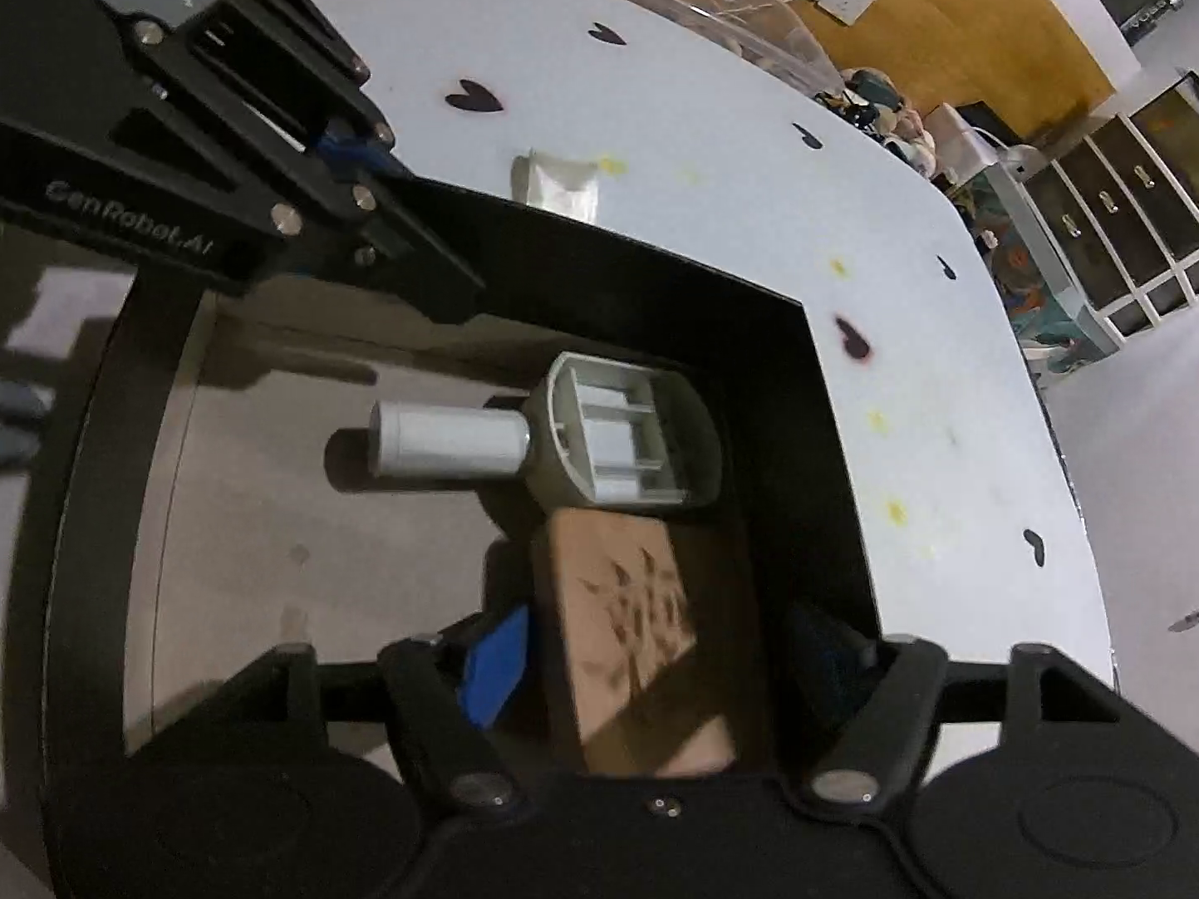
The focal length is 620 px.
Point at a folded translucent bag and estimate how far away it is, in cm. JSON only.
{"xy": [555, 181], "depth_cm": 24.7}
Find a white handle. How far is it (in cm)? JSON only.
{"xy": [451, 441], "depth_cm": 15.5}
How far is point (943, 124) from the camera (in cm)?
104.4
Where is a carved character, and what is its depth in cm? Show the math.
Pixel: (646, 646)
Edge pixels: (595, 583), (671, 661)
Size in the image = sqrt((671 - 595)**2 + (661 - 583)**2) = 109 px
Physical size ~ 3.0 cm
Distance from the camera = focal length * physical size / size in the image = 620 * 3.0 / 109 = 17.1 cm
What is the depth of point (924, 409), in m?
0.349
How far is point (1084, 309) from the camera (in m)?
0.874
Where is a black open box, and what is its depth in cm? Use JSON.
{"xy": [823, 414], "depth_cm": 17.3}
